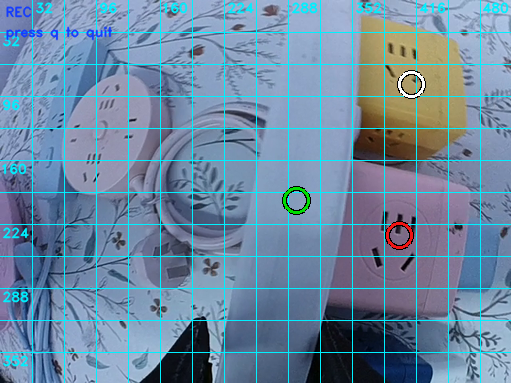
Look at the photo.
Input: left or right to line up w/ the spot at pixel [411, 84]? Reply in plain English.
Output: To line up with the spot at pixel [411, 84], the gripper must shift right.
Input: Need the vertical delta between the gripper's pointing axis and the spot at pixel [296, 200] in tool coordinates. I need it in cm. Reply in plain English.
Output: In the wrist camera image, the vertical offset of the spot at pixel [296, 200] from the gripper's pointing line is 5 centimetres up.
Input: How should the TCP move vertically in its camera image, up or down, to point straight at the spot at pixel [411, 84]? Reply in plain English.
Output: In the camera picture, the vertical way to aim at the spot at pixel [411, 84] is up.
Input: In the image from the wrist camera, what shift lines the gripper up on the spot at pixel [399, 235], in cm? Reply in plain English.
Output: To aim the arm at the spot at pixel [399, 235], jog it 6 centimetres to the right and 3 centimetres up.
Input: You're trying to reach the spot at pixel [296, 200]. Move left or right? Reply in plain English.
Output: To line up with the spot at pixel [296, 200], the gripper must shift right.
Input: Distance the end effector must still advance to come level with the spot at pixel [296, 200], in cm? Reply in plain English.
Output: Along the gripper's pointing direction, the spot at pixel [296, 200] lies ahead of the fingertips by 1 centimetre.
